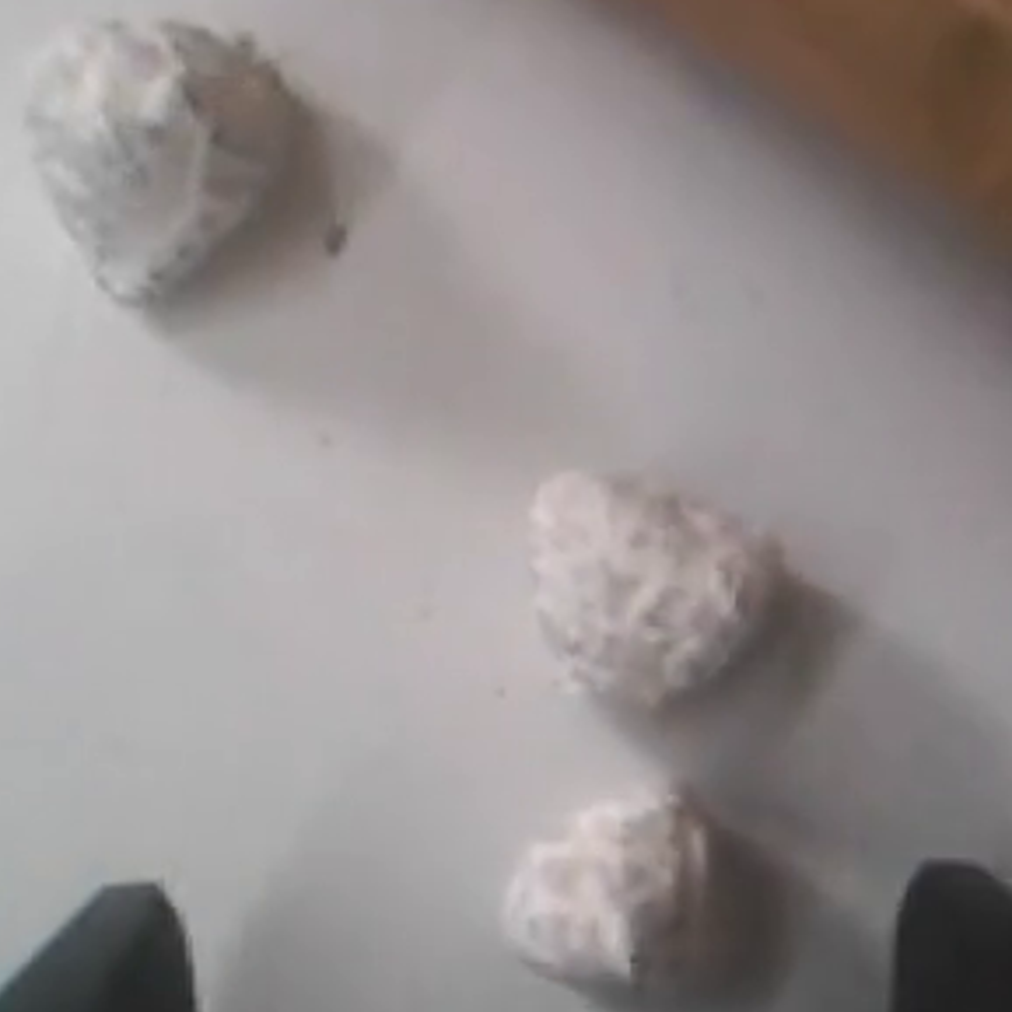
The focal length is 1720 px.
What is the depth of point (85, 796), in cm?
13.7
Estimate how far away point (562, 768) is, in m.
0.14
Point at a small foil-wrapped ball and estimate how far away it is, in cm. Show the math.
Location: (162, 124)
Opposite edges: (62, 219), (243, 38)
Apparent size = sqrt((243 - 62)^2 + (219 - 38)^2) = 256 px
Physical size ≈ 2.0 cm
Depth = focal length * physical size / apparent size = 1720 * 2.0 / 256 = 13.4 cm
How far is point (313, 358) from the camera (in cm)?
14.2
